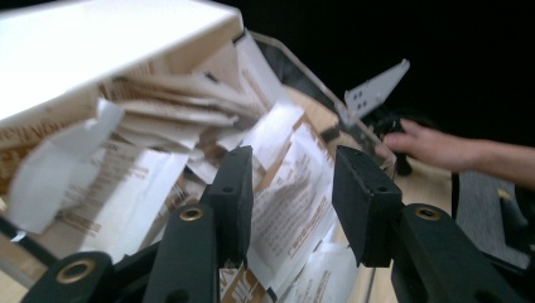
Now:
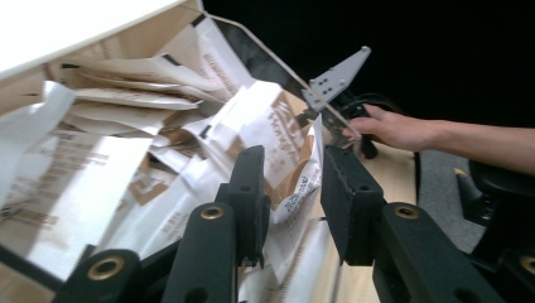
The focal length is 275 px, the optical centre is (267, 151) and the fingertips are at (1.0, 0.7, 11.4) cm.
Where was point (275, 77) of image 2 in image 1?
[310, 91]
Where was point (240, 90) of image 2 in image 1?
[275, 105]
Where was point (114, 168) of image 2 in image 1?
[152, 180]
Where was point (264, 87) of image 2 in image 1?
[294, 104]
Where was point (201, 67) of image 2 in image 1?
[239, 83]
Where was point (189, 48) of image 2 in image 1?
[228, 64]
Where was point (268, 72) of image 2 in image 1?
[302, 87]
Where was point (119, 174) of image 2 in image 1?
[156, 187]
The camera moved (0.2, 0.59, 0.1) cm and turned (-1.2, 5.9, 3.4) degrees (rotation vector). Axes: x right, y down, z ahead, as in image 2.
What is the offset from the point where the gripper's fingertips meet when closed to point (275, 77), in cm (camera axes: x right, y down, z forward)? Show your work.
Match in image 1: (310, 91)
Lens distortion: small
Without the rotation = (310, 91) rotated by (1.2, -5.9, -3.4) degrees = (278, 84)
Disparity in y = 84 - 77 = 7 px, too small to triangulate
Estimated depth ≈ 15.5 cm
Right of the camera = (x - centre x) · depth / focal length = (275 - 267) · 15.5 / 275 = 0.5 cm
Down from the camera = (y - centre y) · depth / focal length = (77 - 151) · 15.5 / 275 = -4.2 cm
From the fingertips = (right, down, depth) - fingertips = (0.5, -4.2, 15.5) - (1.0, 0.7, 11.4) = (-0.5, -4.9, 4.1) cm
Between the fingers? no
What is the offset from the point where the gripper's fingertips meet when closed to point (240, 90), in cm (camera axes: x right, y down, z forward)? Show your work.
Match in image 1: (275, 105)
Lens distortion: small, but there's too little parallax to triangulate reliably
Estimated depth ≈ 15.2 cm
Right of the camera = (x - centre x) · depth / focal length = (240 - 267) · 15.2 / 275 = -1.5 cm
Down from the camera = (y - centre y) · depth / focal length = (90 - 151) · 15.2 / 275 = -3.4 cm
From the fingertips = (right, down, depth) - fingertips = (-1.5, -3.4, 15.2) - (1.0, 0.7, 11.4) = (-2.5, -4.1, 3.8) cm
Between the fingers? no
